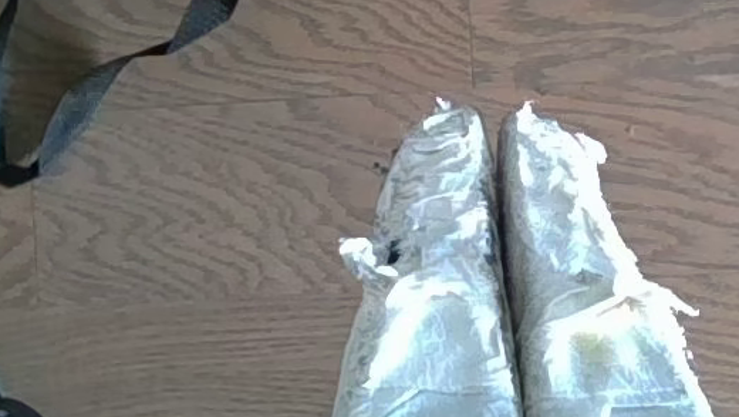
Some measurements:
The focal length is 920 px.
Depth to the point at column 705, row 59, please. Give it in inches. 23.2 in
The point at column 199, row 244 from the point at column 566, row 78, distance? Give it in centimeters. 26.8 cm
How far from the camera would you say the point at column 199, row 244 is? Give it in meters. 0.624 m
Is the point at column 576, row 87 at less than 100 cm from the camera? Yes
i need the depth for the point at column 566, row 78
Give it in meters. 0.600 m
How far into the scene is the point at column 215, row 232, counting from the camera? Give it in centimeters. 62.3 cm
